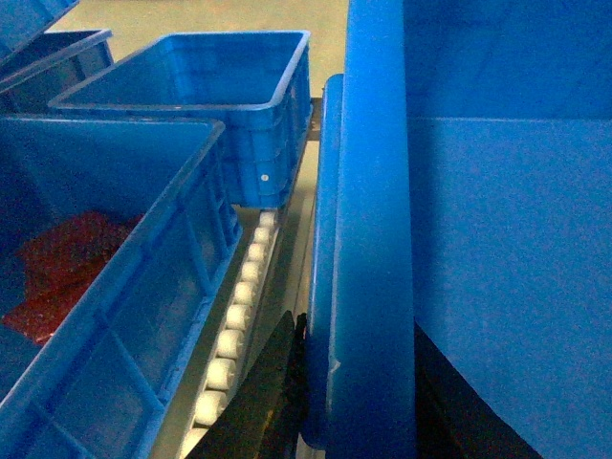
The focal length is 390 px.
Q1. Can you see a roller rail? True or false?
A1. true

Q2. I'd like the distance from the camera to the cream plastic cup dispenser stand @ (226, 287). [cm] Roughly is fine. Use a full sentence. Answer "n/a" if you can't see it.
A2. n/a

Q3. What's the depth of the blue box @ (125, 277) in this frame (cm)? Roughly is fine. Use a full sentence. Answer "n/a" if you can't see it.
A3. The scene depth at the blue box @ (125, 277) is 29 cm.

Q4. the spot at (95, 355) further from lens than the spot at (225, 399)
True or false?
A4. false

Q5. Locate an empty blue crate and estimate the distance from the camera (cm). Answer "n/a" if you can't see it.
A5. (221, 96), 89 cm

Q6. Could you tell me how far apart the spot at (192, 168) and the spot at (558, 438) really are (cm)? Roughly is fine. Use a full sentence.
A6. A straight line from the spot at (192, 168) to the spot at (558, 438) would be 35 cm long.

